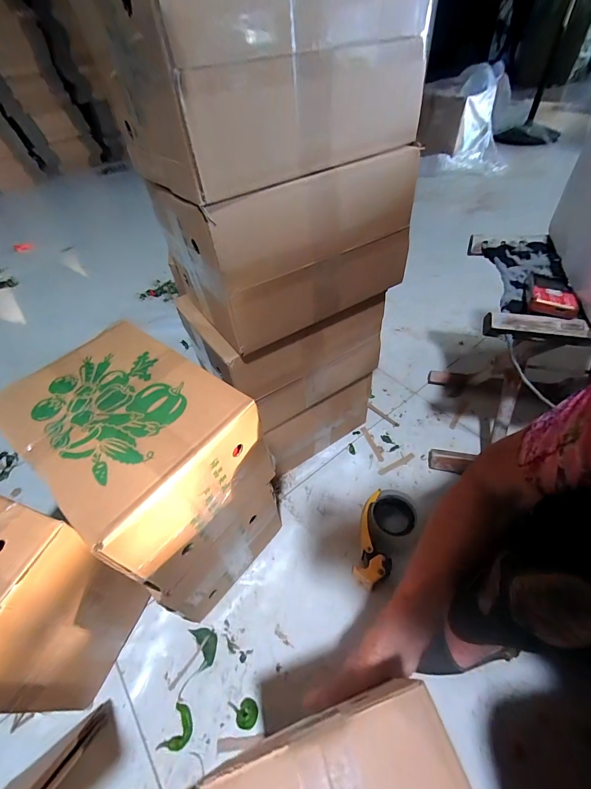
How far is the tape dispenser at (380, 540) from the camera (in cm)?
62.2
